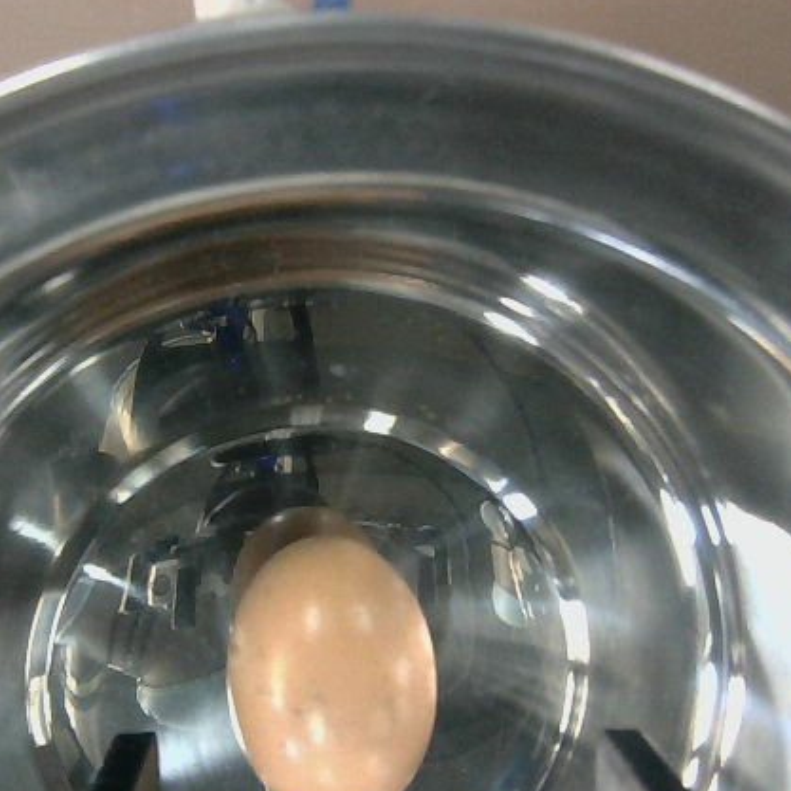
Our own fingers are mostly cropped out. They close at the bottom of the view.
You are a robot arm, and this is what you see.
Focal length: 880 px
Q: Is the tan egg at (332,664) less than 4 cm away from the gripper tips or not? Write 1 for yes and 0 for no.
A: 1
